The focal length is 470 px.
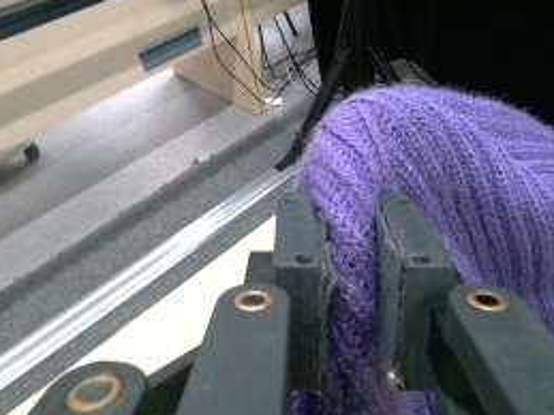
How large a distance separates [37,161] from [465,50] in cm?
151.8

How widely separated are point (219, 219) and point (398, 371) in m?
1.305

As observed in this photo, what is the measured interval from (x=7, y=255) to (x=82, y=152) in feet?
1.542

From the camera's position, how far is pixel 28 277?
1.307 meters

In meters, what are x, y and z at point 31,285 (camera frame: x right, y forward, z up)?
(-0.666, 1.285, -0.212)

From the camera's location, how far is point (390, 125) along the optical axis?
0.118m

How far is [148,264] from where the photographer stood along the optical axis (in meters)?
1.286

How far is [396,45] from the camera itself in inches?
65.79

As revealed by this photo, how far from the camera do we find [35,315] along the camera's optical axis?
3.979 ft

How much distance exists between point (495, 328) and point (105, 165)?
1.683m

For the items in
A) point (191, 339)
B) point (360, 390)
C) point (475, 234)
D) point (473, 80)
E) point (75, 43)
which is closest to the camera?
point (360, 390)

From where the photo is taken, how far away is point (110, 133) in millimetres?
1753

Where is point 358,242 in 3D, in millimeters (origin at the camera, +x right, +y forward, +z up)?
(16, 93, -7)

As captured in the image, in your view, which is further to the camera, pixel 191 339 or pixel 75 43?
pixel 75 43

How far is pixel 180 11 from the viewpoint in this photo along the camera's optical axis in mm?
1350

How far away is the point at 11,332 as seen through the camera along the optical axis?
118.4 centimetres

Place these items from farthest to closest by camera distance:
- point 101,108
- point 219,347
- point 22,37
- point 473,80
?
point 101,108, point 473,80, point 22,37, point 219,347

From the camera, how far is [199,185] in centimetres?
148.7

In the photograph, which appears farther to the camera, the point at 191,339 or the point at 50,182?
the point at 50,182

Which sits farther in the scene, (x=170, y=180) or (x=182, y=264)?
(x=170, y=180)

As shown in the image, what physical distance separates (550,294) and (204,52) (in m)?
1.730

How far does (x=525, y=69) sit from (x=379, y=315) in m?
1.513

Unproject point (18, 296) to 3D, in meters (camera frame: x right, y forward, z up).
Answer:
(-0.688, 1.264, -0.236)
